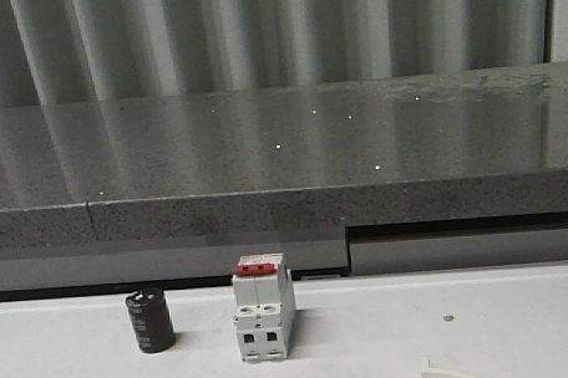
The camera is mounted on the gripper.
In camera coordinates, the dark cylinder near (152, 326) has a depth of 49.4 centimetres.
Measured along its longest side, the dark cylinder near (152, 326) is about 5.1 centimetres.
